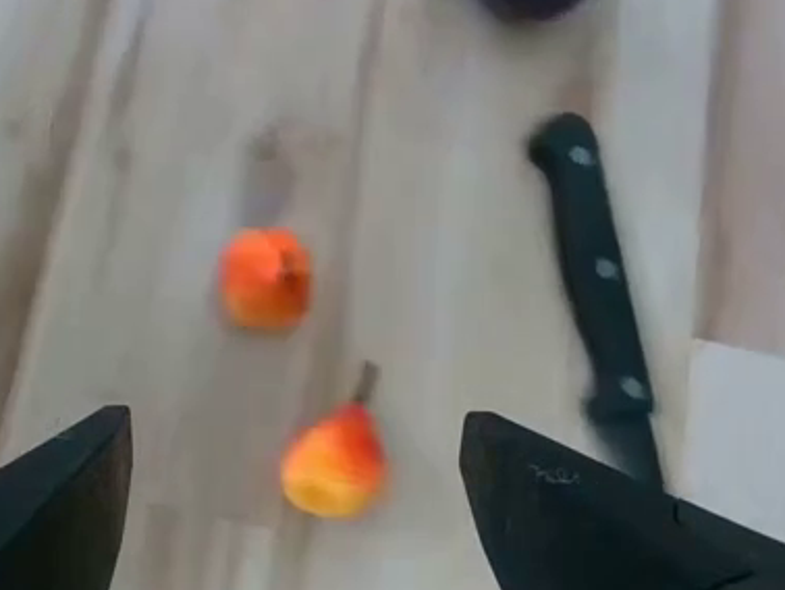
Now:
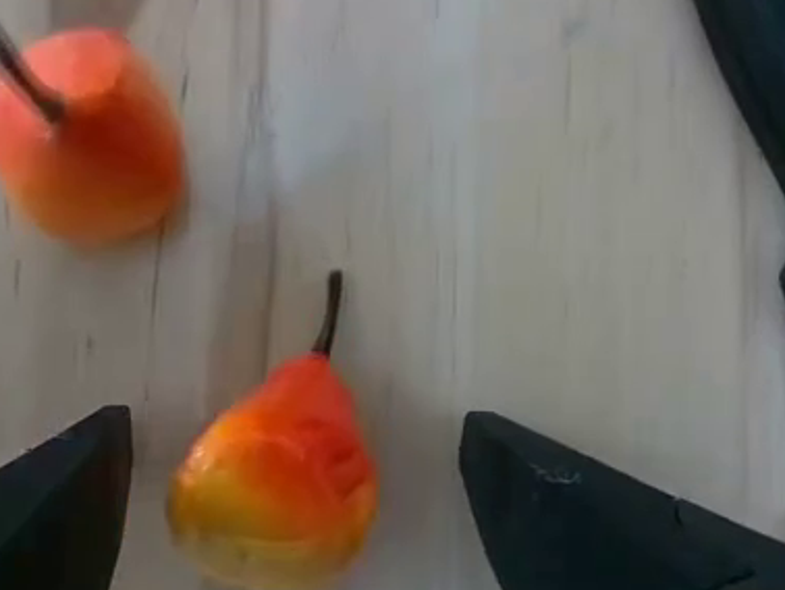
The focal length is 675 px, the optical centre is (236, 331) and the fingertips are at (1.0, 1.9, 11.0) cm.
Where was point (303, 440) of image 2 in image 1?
[350, 444]
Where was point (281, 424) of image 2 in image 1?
[340, 436]
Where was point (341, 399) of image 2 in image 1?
[370, 425]
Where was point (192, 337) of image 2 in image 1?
[293, 386]
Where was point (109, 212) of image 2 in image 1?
[273, 319]
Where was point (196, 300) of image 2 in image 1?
[298, 367]
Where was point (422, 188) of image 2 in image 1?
[415, 325]
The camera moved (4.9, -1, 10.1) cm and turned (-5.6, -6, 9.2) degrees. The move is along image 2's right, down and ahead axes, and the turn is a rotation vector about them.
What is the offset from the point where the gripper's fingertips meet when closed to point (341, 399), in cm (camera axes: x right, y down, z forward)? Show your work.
Match in image 1: (370, 425)
Lens distortion: small
Corrected for the turn = (370, 425) rotated by (5.6, 6, -9.2) degrees = (452, 332)
Shift in x = 452 - 341 = 111 px
Pixels from centre = 452 - 236 = 216 px
Depth = (focal length × move right - pixels from centre × move ahead) / shift = (675 × 4.9 - 216 × 10.1) / 111 = (3307.5 - 2181.6) / 111 = 1125.9 / 111 = 10.1 cm
Right of the camera = (x - centre x) × depth / focal length = (341 - 236) × 10.1 / 675 = 1.6 cm
Down from the camera = (y - centre y) × depth / focal length = (399 - 331) × 10.1 / 675 = 1.0 cm
From the fingertips = (right, down, depth) - fingertips = (1.6, 1.0, 10.1) - (1.0, 1.9, 11.0) = (0.6, -0.9, -0.9) cm
Between the fingers? maybe
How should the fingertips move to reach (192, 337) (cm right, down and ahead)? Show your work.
Match in image 1: (293, 386)
Lens distortion: small
Corrected for the turn = (293, 386) rotated by (5.6, 6, -9.2) degrees = (368, 305)
Shift in x = 368 - 192 = 176 px
Pixels from centre = 368 - 236 = 132 px
Depth = (focal length × move right - pixels from centre × move ahead) / shift = (675 × 4.9 - 132 × 10.1) / 176 = (3307.5 - 1333.2) / 176 = 1974.3 / 176 = 11.2 cm
Right of the camera = (x - centre x) × depth / focal length = (192 - 236) × 11.2 / 675 = -0.7 cm
Down from the camera = (y - centre y) × depth / focal length = (337 - 331) × 11.2 / 675 = 0.1 cm
From the fingertips = (right, down, depth) - fingertips = (-0.7, 0.1, 11.2) - (1.0, 1.9, 11.0) = (-1.7, -1.8, 0.2) cm
Between the fingers? maybe
